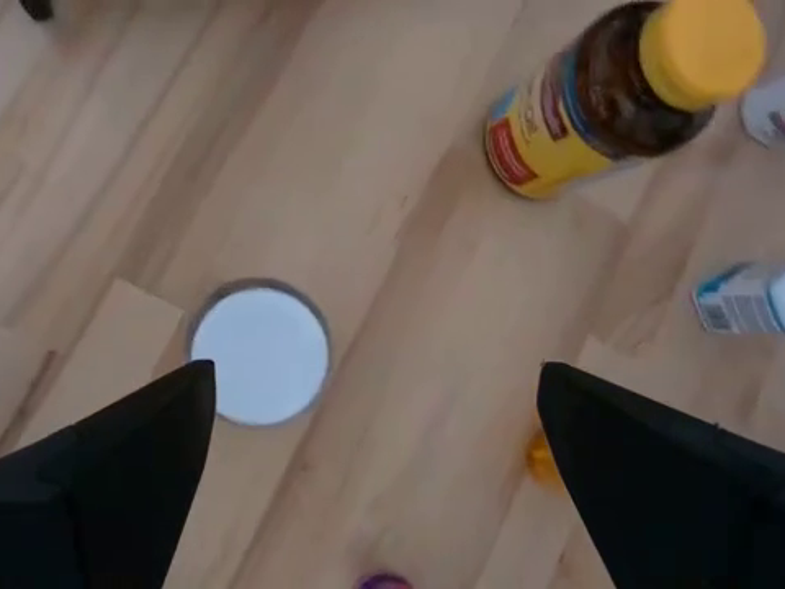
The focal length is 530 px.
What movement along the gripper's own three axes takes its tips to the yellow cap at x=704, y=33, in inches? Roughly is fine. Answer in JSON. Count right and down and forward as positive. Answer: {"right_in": 5, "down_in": -3, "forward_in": 5}
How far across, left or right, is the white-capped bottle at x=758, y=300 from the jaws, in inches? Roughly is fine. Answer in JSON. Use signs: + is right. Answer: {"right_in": 10}
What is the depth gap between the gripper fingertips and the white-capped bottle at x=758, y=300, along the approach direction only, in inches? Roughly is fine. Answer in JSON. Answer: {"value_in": 8}
